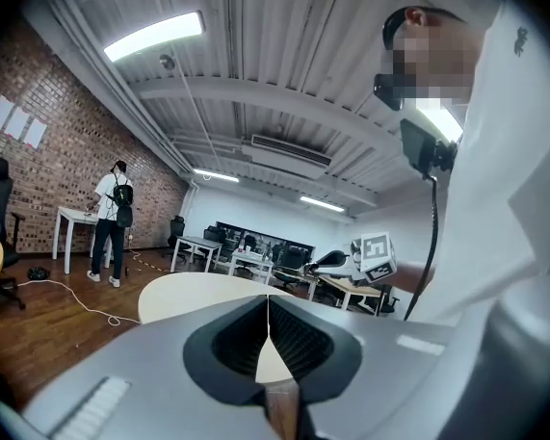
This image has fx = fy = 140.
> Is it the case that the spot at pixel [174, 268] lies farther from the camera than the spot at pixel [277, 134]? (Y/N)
Y
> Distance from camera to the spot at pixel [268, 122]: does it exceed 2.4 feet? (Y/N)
Y
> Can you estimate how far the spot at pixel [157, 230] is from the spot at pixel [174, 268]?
Approximately 3.8 feet
